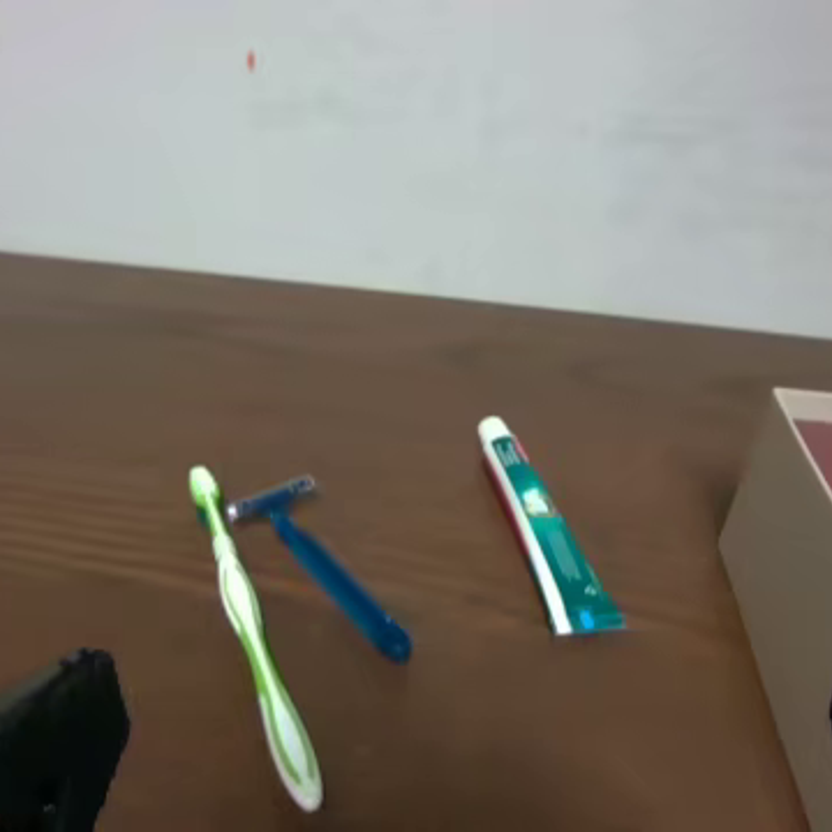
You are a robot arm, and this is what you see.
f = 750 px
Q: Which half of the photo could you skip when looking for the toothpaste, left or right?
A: Left
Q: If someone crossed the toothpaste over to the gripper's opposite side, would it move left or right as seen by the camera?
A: Left
